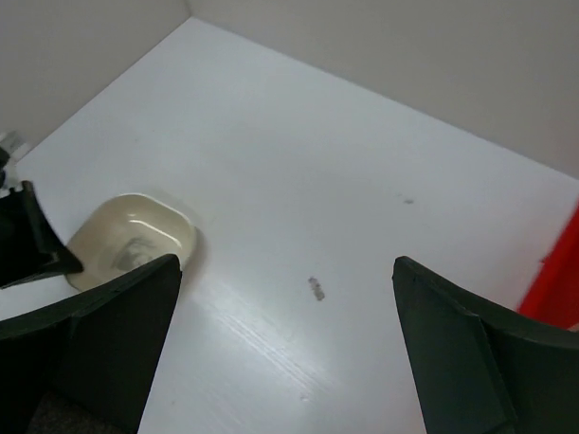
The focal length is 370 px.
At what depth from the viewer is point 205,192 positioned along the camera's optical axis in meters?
0.542

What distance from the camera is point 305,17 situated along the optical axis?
55.6 cm

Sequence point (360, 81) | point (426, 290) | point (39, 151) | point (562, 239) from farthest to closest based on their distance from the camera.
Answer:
point (39, 151), point (360, 81), point (562, 239), point (426, 290)

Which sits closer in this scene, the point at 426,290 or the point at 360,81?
the point at 426,290

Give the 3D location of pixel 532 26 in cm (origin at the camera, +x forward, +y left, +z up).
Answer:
(36.2, -24.4, 19.2)

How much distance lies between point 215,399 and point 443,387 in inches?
14.57

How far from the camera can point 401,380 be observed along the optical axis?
38.9 centimetres

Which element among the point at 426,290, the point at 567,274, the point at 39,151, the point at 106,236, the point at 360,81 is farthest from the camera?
the point at 39,151

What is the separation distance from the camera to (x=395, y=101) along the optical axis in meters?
0.567

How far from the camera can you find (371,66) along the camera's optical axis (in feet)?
1.790

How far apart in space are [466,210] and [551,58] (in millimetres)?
188

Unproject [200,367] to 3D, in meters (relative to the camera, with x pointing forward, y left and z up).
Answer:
(0.428, 0.102, -0.173)

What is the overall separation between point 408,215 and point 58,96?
60.5cm

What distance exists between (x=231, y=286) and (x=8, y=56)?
48.1 centimetres

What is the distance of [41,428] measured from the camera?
75 mm

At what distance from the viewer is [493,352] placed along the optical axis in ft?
0.233

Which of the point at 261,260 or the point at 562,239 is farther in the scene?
the point at 261,260

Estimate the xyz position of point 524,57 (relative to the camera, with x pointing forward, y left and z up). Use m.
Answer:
(0.391, -0.254, 0.173)

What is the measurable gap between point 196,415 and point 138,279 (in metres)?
0.356

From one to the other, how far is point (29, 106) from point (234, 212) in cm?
39.8

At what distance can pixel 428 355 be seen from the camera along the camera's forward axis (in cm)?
10.8

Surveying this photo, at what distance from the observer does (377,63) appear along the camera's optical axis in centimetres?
53.4

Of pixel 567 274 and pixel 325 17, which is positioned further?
pixel 325 17
